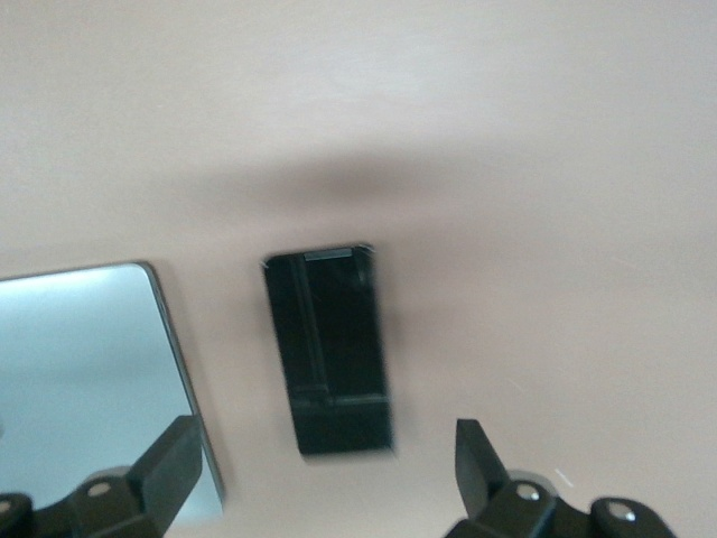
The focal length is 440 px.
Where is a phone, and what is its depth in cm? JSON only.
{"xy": [332, 346], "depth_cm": 29.8}
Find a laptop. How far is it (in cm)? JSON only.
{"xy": [90, 359], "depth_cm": 29.8}
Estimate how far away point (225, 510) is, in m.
0.351
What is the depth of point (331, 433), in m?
0.316
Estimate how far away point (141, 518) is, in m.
0.091
